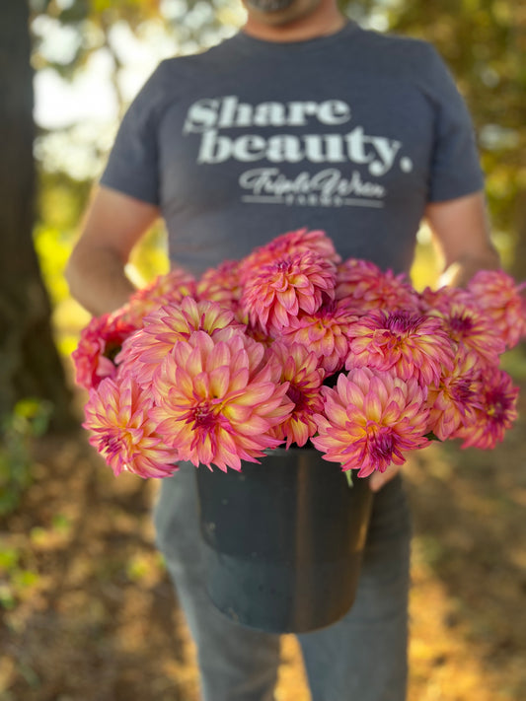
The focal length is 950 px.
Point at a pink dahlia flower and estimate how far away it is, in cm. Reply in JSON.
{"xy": [219, 400], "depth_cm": 101.3}
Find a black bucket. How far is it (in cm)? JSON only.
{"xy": [284, 539], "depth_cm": 122.5}
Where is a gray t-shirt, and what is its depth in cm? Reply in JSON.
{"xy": [296, 144], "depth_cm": 149.6}
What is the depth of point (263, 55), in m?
1.553
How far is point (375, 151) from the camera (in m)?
1.487
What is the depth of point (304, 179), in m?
1.488
